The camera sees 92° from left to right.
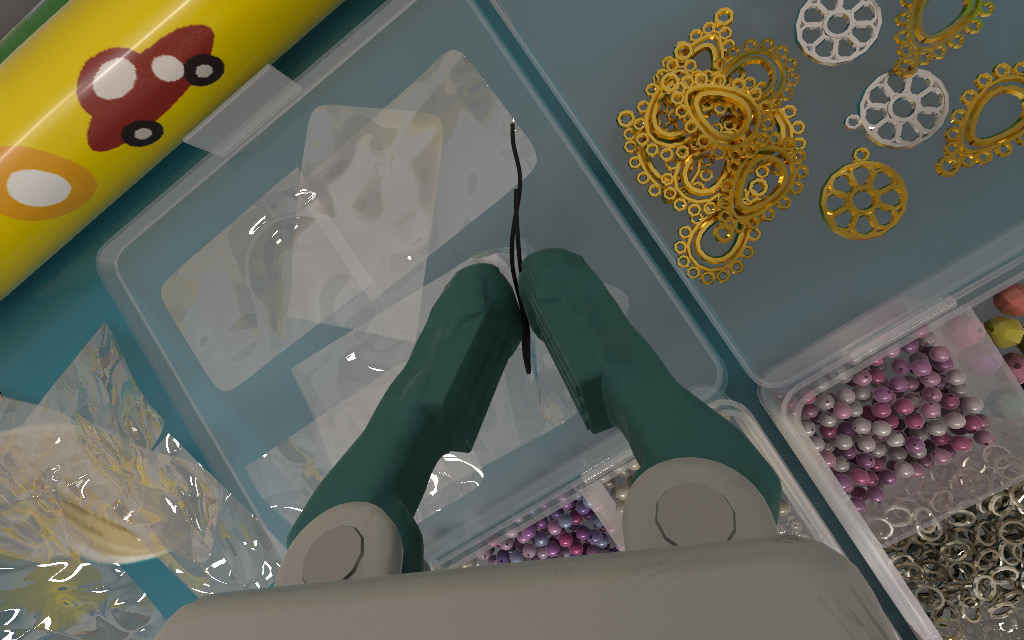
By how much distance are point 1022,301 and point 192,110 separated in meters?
0.216

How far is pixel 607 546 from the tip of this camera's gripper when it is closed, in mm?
82

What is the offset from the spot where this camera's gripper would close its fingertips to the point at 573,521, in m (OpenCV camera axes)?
(0.015, 0.066, 0.021)

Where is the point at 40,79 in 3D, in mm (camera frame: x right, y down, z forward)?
(-106, -54, 111)

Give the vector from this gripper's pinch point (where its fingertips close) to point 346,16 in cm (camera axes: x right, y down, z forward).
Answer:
(-4.8, -7.7, 1.4)

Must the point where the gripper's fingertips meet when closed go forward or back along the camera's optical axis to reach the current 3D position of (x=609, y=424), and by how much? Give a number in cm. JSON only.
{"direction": "back", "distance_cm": 2.9}

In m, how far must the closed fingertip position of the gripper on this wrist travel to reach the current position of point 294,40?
0.091

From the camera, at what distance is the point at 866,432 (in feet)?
0.419

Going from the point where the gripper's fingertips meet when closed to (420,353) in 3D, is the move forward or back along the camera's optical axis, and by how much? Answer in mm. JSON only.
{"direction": "back", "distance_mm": 18}

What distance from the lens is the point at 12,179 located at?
121mm

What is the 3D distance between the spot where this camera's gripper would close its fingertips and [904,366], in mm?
100

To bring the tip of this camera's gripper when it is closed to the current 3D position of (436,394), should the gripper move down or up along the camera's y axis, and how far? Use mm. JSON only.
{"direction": "down", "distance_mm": 21}

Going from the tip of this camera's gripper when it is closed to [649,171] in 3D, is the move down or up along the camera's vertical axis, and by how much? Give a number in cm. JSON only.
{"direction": "up", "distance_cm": 2.9}

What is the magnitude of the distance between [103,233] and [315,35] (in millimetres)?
92

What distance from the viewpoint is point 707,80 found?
0.111 meters

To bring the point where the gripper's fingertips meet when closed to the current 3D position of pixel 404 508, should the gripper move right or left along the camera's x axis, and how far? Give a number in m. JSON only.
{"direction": "left", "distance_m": 0.020}

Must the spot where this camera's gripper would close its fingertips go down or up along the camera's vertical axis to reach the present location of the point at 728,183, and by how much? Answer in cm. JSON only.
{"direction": "up", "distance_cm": 2.5}

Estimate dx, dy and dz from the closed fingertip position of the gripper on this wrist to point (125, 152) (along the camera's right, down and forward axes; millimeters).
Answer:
(-104, -37, 7)

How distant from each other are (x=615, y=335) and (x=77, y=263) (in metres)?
0.172

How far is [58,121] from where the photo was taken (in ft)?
0.379
